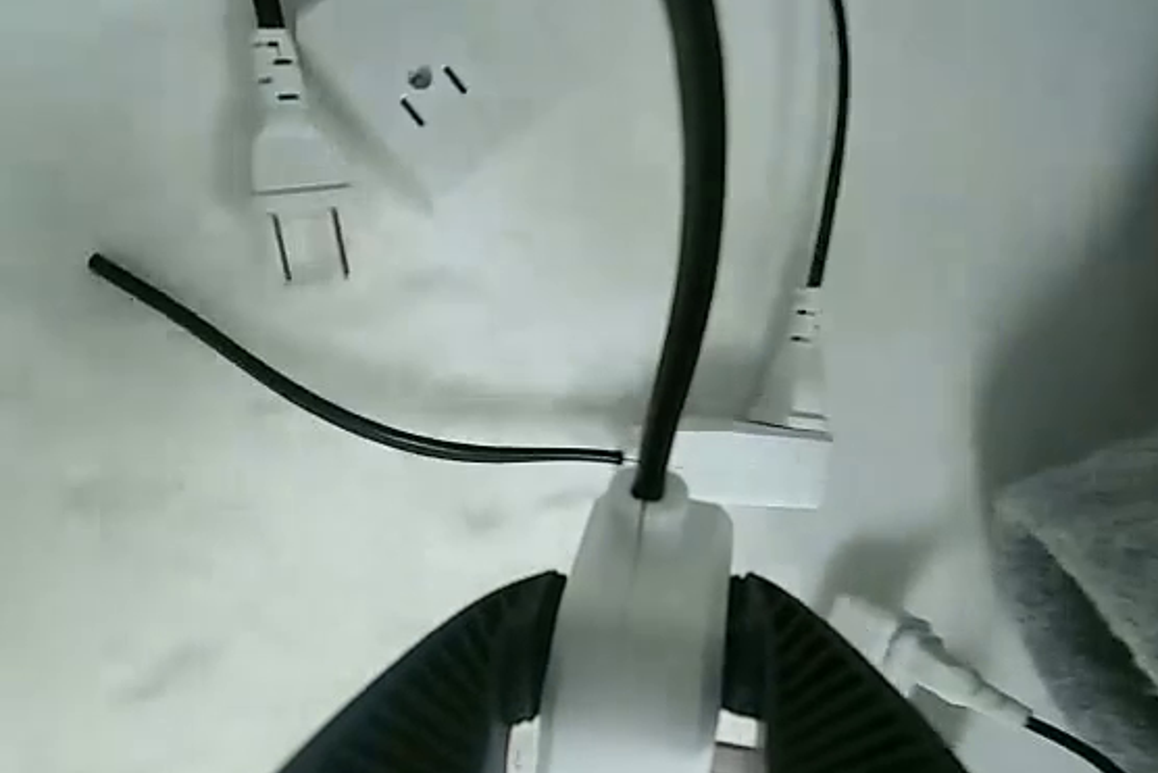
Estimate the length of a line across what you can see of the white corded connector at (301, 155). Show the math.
Actual size ≈ 4.7 cm
Opposite edges: (301, 69), (301, 280)
Apparent size = 280 − 69 = 211 px
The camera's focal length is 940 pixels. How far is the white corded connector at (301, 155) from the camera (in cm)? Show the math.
Distance = focal length × actual size ÷ apparent size = 940 × 4.7 ÷ 211 = 20.9 cm
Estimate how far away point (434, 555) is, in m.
0.253
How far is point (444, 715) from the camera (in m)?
0.099
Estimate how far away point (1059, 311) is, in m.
0.310
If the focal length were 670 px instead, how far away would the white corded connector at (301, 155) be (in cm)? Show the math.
Distance = focal length × actual size ÷ apparent size = 670 × 4.7 ÷ 211 = 14.9 cm
